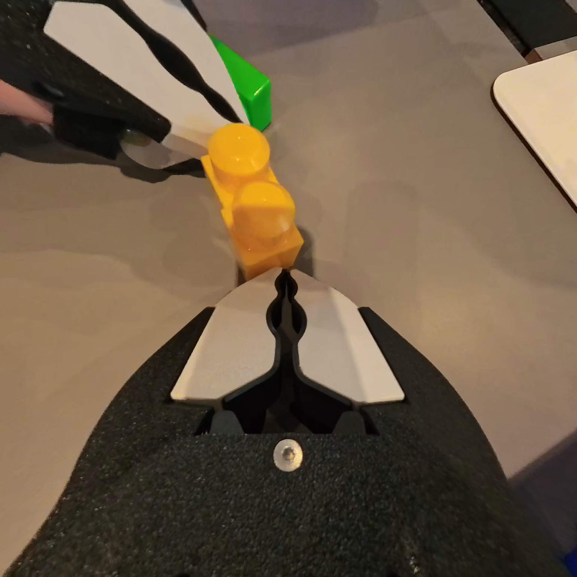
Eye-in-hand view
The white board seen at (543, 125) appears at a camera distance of 212 mm.
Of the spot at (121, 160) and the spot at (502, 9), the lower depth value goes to the spot at (121, 160).
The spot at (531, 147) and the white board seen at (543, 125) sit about 25 mm from each other.
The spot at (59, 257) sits 140 mm from the camera.
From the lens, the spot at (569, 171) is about 202 mm away.
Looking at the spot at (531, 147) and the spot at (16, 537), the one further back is the spot at (531, 147).
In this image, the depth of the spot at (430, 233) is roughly 176 mm.
